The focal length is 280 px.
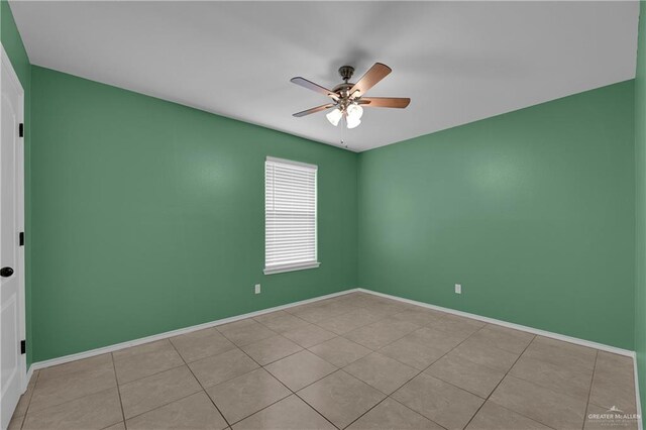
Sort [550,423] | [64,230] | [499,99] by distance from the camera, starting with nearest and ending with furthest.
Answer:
[550,423] < [64,230] < [499,99]

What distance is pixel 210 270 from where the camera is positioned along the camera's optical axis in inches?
136

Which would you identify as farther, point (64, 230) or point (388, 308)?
point (388, 308)

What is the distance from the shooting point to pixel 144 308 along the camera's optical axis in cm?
297

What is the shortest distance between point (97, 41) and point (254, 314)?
10.7 feet

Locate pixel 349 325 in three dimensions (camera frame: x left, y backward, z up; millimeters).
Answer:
(-333, -3498, -1377)

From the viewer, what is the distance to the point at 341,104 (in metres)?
2.51

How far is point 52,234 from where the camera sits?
8.21 feet

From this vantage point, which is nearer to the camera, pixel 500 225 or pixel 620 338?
pixel 620 338

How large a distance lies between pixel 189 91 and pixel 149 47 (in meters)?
0.71

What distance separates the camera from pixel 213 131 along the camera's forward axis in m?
3.52

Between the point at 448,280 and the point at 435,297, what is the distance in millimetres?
343

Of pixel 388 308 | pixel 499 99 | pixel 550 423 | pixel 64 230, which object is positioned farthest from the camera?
pixel 388 308

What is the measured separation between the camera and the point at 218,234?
3.54 m

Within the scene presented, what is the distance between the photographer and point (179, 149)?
3238mm

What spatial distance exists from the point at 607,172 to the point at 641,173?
1.43 metres

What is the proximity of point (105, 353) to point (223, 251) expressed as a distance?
58.5 inches

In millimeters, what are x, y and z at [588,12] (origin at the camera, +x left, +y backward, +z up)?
(-1746, -1843, 1329)

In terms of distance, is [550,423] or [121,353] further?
[121,353]

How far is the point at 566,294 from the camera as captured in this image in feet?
9.96

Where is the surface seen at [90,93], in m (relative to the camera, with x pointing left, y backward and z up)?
(2.24, -2.70, 1.17)

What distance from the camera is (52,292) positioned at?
2.49m

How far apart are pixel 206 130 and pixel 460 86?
9.53 ft
